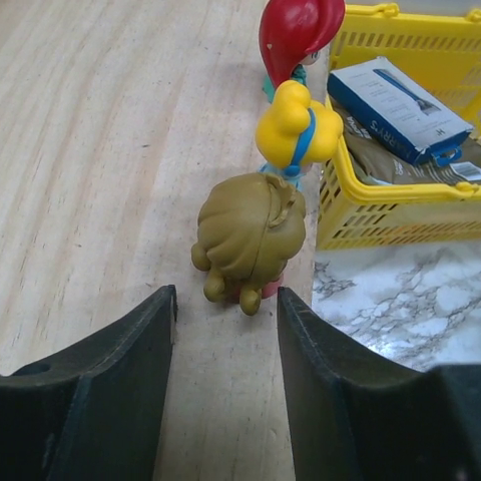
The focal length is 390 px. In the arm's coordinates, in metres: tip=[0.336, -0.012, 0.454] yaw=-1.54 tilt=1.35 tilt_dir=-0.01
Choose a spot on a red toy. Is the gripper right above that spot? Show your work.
Red toy: pixel (296, 27)
Spot straight below the gripper: (225, 294)
Gap right in the picture ≈ 0.024 m
Gap up in the picture ≈ 0.109 m
Picture right, in the arm's axes = (cos(yaw), sin(yaw)) = (cos(-1.54), sin(-1.54)) = (0.031, -1.000)
Picture up, in the arm's axes = (-sin(yaw), cos(yaw)) = (1.000, 0.031)
Move = gap right · picture right + gap up · picture up = 0.024 · (0.031, -1.000) + 0.109 · (1.000, 0.031) = (0.110, -0.021) m
Target = tip + move = (0.336, -0.012) + (0.110, -0.021) = (0.446, -0.033) m
Length of the move = √(0.110² + (-0.021)²) = 0.112 m
Lined up (within 0.02 m)? 0.112 ≥ 0.02, so no
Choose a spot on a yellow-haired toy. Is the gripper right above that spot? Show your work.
Yellow-haired toy: pixel (298, 132)
Spot straight below the gripper: (225, 294)
Gap right in the picture ≈ 0.020 m
Gap up in the picture ≈ 0.047 m
Picture right, in the arm's axes = (cos(yaw), sin(yaw)) = (cos(-1.54), sin(-1.54)) = (0.031, -1.000)
Picture up, in the arm's axes = (-sin(yaw), cos(yaw)) = (1.000, 0.031)
Move = gap right · picture right + gap up · picture up = 0.020 · (0.031, -1.000) + 0.047 · (1.000, 0.031) = (0.048, -0.019) m
Target = tip + move = (0.336, -0.012) + (0.048, -0.019) = (0.384, -0.031) m
Length of the move = √(0.048² + (-0.019)²) = 0.052 m
Lined up (within 0.02 m)? 0.052 ≥ 0.02, so no
